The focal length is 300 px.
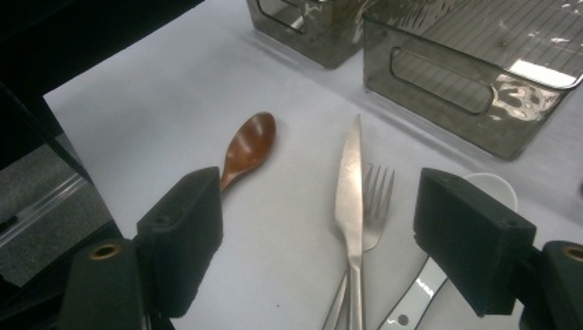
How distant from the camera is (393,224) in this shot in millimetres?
223

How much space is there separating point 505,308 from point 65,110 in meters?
0.467

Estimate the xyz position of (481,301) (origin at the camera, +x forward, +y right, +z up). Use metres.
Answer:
(0.072, 0.047, -0.033)

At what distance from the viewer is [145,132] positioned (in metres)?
0.329

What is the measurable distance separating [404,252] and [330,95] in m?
0.170

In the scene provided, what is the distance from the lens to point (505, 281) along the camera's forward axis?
0.069m

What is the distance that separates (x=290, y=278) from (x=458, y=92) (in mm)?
188

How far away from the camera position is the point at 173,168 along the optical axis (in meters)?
0.293

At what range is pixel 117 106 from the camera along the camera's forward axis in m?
0.362

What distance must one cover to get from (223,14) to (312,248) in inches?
14.64

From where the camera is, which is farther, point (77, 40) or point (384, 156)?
point (77, 40)

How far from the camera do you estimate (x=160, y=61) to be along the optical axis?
0.398m

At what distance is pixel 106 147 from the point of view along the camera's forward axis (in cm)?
32.6

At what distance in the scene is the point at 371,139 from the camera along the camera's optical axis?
0.883 ft

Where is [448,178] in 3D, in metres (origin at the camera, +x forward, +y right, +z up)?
(0.090, 0.048, -0.004)

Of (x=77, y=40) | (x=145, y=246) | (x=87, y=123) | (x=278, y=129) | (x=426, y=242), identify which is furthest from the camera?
(x=77, y=40)

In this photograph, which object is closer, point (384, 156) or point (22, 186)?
point (384, 156)

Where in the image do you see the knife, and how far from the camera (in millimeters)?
(351,186), 228 millimeters
